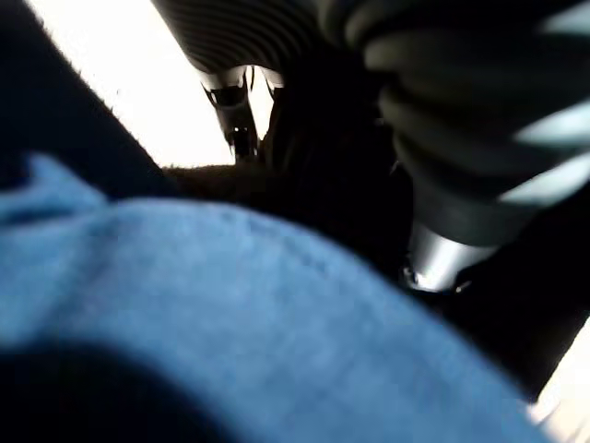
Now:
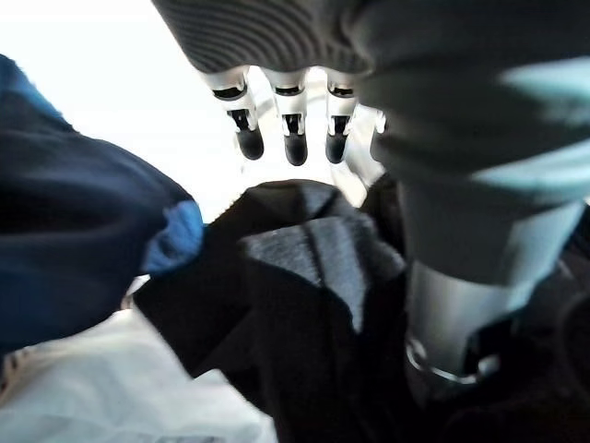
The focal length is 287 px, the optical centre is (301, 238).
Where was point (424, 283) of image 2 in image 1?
on the gripper
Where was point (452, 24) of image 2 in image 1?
on the gripper
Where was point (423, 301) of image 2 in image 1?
on the gripper
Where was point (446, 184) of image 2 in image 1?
on the gripper
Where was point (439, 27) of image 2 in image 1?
on the gripper
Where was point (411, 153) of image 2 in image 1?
on the gripper
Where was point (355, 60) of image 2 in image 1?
on the gripper
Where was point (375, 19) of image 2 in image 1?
on the gripper
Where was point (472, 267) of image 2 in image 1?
on the gripper
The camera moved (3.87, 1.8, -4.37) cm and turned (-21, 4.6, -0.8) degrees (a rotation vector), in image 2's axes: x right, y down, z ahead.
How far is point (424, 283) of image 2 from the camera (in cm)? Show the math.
Same point in image 1: it moves with the camera, so can't triangulate
Depth ≈ 7.8 cm
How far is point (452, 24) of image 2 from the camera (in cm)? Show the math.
Same point in image 1: it moves with the camera, so can't triangulate
Depth ≈ 4.2 cm
